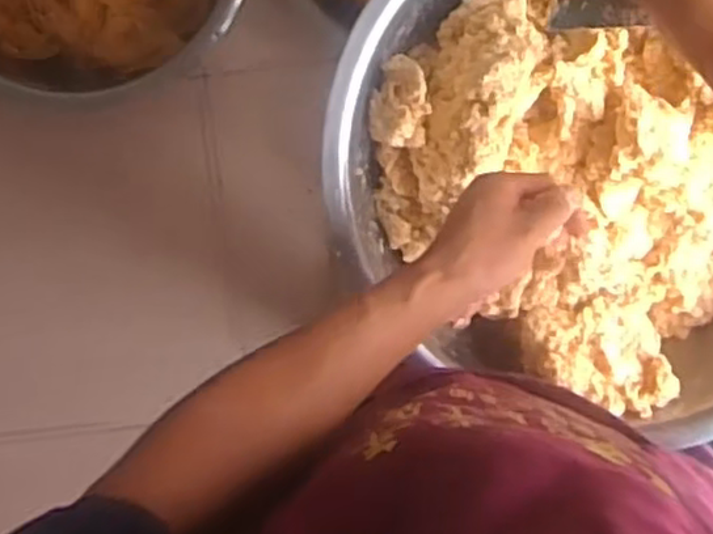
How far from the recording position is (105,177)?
63.03 inches

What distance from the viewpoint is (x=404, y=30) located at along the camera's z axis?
675 mm

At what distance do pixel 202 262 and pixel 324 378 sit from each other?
1153 mm

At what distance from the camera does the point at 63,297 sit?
5.925 ft

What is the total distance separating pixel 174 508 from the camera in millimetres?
471

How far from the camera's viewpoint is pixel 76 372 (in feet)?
6.152

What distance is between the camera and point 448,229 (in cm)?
56.9

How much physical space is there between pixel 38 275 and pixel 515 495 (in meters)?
1.611

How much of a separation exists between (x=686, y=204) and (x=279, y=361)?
0.374 metres

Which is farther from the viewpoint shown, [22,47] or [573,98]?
[22,47]

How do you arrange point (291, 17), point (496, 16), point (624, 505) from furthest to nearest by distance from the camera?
point (291, 17) > point (496, 16) > point (624, 505)

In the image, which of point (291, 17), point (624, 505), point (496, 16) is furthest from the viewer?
point (291, 17)

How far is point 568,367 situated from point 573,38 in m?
0.263

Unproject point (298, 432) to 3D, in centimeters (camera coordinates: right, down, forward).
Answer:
(-3.2, 9.5, 51.0)

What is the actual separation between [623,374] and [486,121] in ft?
0.778

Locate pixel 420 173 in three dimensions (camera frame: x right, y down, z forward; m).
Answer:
(0.054, -0.078, 0.702)

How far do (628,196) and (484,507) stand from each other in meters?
0.411

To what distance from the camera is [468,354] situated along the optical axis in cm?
73.9

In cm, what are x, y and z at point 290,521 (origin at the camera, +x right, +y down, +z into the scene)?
(-2.9, 11.6, 40.6)

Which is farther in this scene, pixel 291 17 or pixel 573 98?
pixel 291 17

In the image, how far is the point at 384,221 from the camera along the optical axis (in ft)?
2.359

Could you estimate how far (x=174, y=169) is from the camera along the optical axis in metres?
1.563
